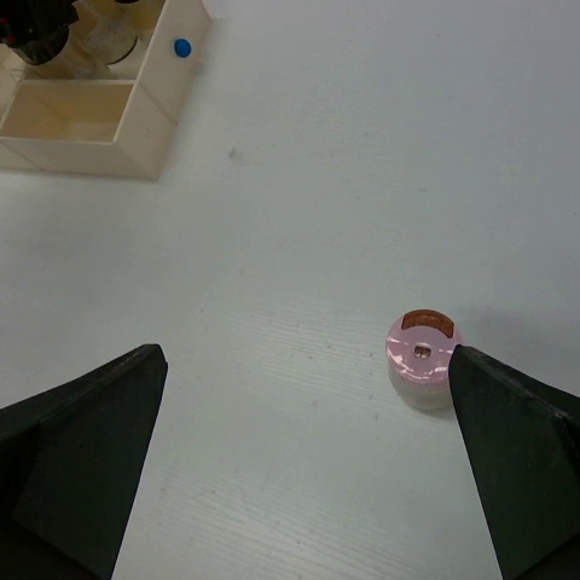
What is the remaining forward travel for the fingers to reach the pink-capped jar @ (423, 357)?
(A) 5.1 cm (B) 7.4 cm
B
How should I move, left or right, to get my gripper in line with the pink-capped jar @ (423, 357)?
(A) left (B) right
B
